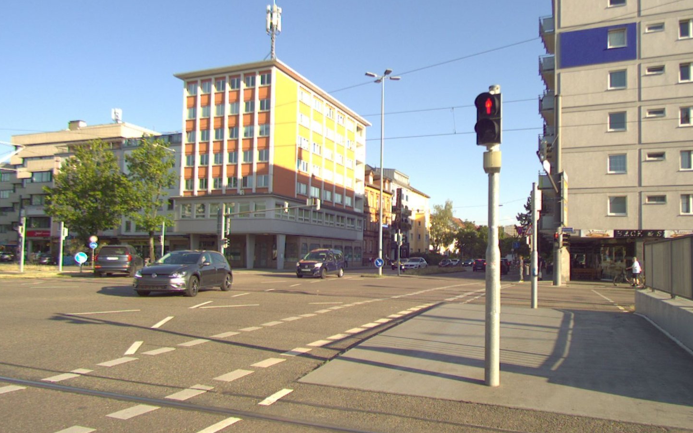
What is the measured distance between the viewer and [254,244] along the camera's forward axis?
5741 centimetres

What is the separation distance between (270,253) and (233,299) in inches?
1795

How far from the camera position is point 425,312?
11834 mm

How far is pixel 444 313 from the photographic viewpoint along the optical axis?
10831 millimetres

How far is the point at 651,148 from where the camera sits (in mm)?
30131

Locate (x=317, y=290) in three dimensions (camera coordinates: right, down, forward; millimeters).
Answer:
(-1239, 3094, 20619)

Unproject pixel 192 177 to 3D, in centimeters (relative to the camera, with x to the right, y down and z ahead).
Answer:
(-1827, -448, 5859)

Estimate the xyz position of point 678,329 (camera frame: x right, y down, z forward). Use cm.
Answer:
(553, 183, 754)

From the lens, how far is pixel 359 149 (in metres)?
77.4

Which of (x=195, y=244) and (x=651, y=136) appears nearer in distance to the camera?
(x=651, y=136)

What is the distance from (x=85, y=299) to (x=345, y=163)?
57.4 meters

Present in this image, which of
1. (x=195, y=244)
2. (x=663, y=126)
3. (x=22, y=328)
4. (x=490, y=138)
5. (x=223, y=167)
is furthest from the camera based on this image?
(x=195, y=244)

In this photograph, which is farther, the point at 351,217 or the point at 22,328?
the point at 351,217

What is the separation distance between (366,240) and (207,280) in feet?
204

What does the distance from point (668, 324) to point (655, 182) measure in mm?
26031

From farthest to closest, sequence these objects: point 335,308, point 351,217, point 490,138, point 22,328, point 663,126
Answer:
point 351,217, point 663,126, point 335,308, point 22,328, point 490,138

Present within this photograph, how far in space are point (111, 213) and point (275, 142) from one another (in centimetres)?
2314

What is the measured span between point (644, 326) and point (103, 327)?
10.6 m

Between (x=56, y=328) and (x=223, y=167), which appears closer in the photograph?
(x=56, y=328)

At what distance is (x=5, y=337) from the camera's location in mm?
8580

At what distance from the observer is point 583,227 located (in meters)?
31.5

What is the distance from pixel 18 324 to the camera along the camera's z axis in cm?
995

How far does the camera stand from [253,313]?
11.7 metres
